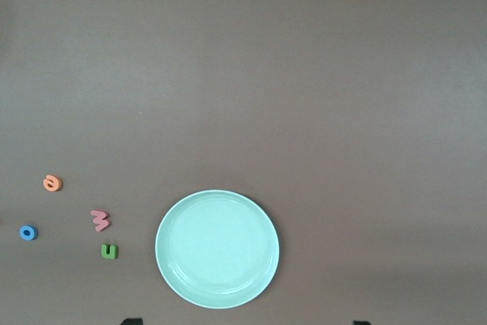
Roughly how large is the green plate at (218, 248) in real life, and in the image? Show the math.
Physical size: about 20.0 cm
Opposite edges: (155, 249), (279, 249)
Apparent size = 279 - 155 = 124 px
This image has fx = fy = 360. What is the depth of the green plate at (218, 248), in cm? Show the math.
Depth = focal length * physical size / apparent size = 360 * 20.0 / 124 = 58.1 cm
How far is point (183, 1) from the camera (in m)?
0.526
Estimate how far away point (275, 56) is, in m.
0.537
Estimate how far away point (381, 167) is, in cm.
56.3
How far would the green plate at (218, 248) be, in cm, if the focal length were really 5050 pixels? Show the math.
Depth = focal length * physical size / apparent size = 5050 * 20.0 / 124 = 814.5 cm
